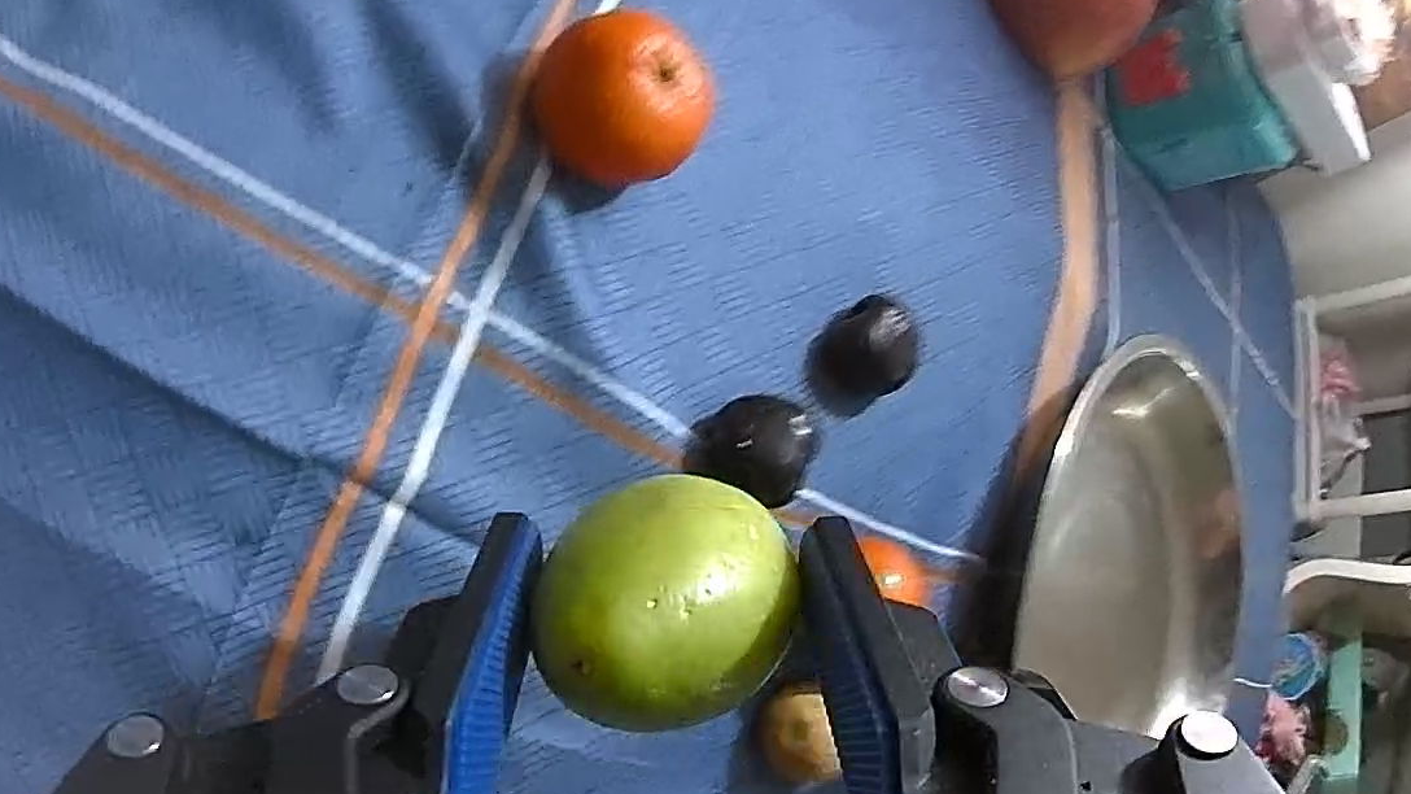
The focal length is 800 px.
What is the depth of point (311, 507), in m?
0.14
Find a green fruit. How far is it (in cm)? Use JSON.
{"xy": [664, 609], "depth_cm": 10.1}
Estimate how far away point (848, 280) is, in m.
0.22
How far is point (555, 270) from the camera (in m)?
0.17
